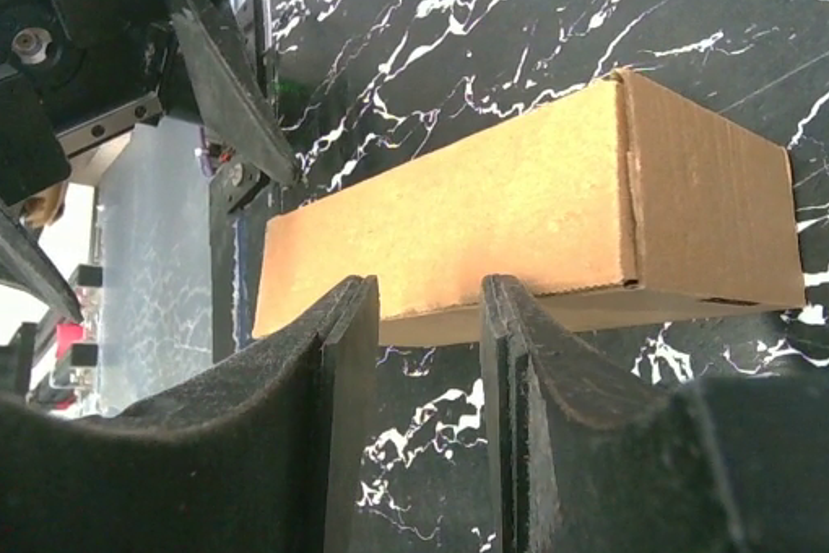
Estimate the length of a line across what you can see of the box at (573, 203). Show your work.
Physical size ≈ 19.3 cm
Opposite edges: (266, 236), (788, 180)
Size in pixels = sqrt((788 - 266)^2 + (236 - 180)^2) = 525 px
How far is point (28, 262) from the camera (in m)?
0.205
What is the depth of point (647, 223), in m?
0.140
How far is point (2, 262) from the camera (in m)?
0.223
